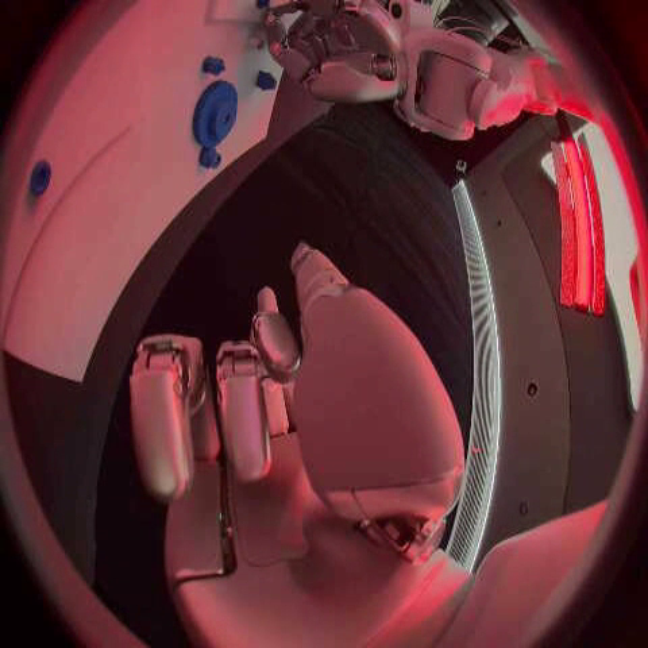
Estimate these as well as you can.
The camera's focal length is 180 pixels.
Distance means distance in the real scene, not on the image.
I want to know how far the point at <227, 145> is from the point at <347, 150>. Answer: 1.08 m.
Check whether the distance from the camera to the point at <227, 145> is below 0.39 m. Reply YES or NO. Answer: YES.
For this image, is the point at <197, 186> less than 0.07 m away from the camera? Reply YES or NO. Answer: NO.
